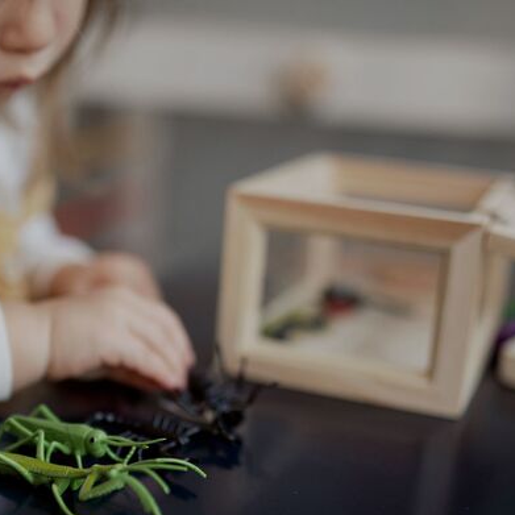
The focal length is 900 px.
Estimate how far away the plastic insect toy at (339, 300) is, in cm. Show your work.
Opposite edges: (321, 300), (363, 300)
True span ≈ 3.8 cm
Span in pixels = 363 − 321 = 42 px
Distance from the camera = focal length × true span ÷ span in pixels = 900 × 3.8 ÷ 42 = 81.4 cm
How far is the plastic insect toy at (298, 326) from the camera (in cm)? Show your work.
Opposite edges: (261, 334), (325, 314)
True span ≈ 5.5 cm
Span in pixels = √((325 − 261)² + (334 − 314)²) = 67 px
Distance from the camera = focal length × true span ÷ span in pixels = 900 × 5.5 ÷ 67 = 73.9 cm
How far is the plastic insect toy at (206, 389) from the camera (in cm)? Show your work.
Opposite edges: (179, 439), (250, 380)
True span ≈ 6.1 cm
Span in pixels = √((250 − 179)² + (439 − 380)²) = 92 px
Distance from the camera = focal length × true span ÷ span in pixels = 900 × 6.1 ÷ 92 = 59.7 cm
